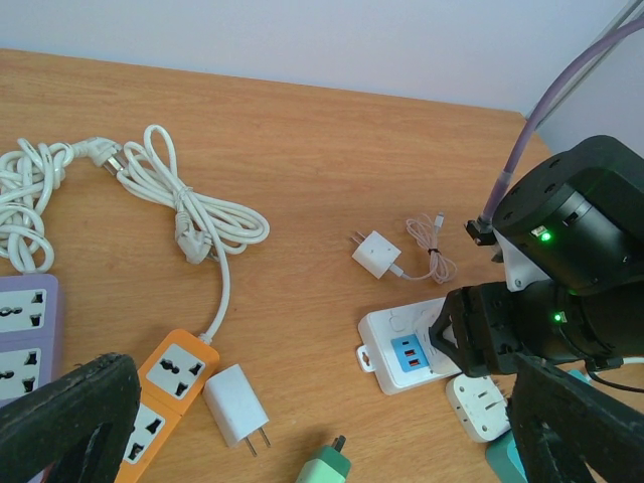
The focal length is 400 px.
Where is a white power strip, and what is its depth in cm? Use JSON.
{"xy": [396, 351], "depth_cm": 38.4}
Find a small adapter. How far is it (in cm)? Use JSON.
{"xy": [237, 412], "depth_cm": 29.2}
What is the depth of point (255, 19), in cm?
54.3
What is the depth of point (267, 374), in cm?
36.2
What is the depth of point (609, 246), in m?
0.193
